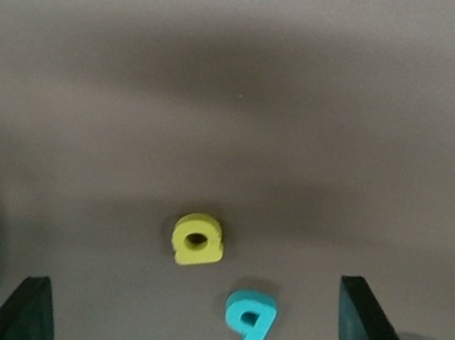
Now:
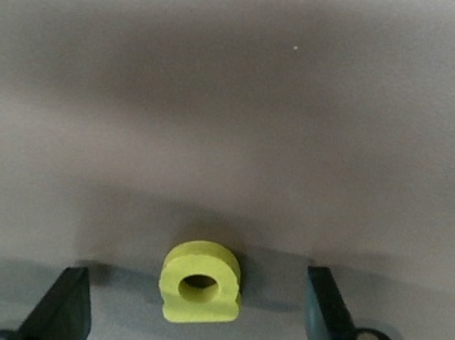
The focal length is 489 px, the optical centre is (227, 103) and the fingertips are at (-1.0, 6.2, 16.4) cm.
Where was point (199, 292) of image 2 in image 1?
[196, 244]
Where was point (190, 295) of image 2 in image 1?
[191, 246]
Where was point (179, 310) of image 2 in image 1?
[184, 256]
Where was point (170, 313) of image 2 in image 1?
[179, 258]
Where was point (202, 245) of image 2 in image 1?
[197, 215]
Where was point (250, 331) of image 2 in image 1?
[232, 269]
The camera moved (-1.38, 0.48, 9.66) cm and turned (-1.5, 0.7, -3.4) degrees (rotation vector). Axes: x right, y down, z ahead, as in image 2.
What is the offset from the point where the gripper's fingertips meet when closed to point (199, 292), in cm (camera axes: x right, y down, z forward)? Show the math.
In image 1: (196, 244)
Lens distortion: small
Without the rotation = (196, 244) rotated by (1.5, -0.7, 3.4) degrees = (182, 228)
Shift in y = 228 − 292 = -64 px
Pixels from centre = 228 − 103 = 125 px
Depth = (focal length × move down − pixels from centre × move ahead) ÷ shift = (489 × 0.48 − 125 × 9.66) ÷ (-64) = (234.72 − 1207.5) ÷ (-64) = -972.78 ÷ (-64) = 15.2 cm
Right of the camera = (x − centre x) × depth ÷ focal length = (199 − 227) × 15.2 ÷ 489 = -0.9 cm
Down from the camera = (y − centre y) × depth ÷ focal length = (292 − 103) × 15.2 ÷ 489 = 5.9 cm
From the fingertips = (right, down, depth) − fingertips = (-0.9, 5.9, 15.2) − (-1.0, 6.2, 16.4) = (0.1, -0.3, -1.2) cm
Would the fingertips close on that exact spot? yes
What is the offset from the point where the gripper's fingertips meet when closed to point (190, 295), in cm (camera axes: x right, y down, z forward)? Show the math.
In image 1: (191, 246)
Lens distortion: small
Without the rotation = (191, 246) rotated by (1.5, -0.7, 3.4) degrees = (177, 230)
Shift in y = 230 − 295 = -65 px
Pixels from centre = 230 − 103 = 127 px
Depth = (focal length × move down − pixels from centre × move ahead) ÷ shift = (489 × 0.48 − 127 × 9.66) ÷ (-65) = (234.72 − 1226.82) ÷ (-65) = -992.1 ÷ (-65) = 15.3 cm
Right of the camera = (x − centre x) × depth ÷ focal length = (190 − 227) × 15.3 ÷ 489 = -1.2 cm
Down from the camera = (y − centre y) × depth ÷ focal length = (295 − 103) × 15.3 ÷ 489 = 6.0 cm
From the fingertips = (right, down, depth) − fingertips = (-1.2, 6.0, 15.3) − (-1.0, 6.2, 16.4) = (-0.2, -0.2, -1.1) cm
Would the fingertips close on that exact spot? yes
